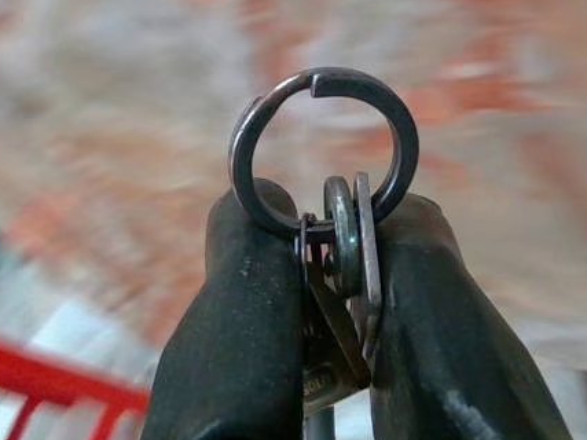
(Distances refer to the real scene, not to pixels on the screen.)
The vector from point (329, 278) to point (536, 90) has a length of 0.260 m.
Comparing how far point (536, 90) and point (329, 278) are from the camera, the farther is point (536, 90).
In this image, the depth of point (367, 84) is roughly 0.078 m.
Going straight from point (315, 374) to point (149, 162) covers 0.393 m.
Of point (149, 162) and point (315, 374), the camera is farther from point (149, 162).
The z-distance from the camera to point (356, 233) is 0.080 m.
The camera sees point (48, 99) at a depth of 0.422 m.
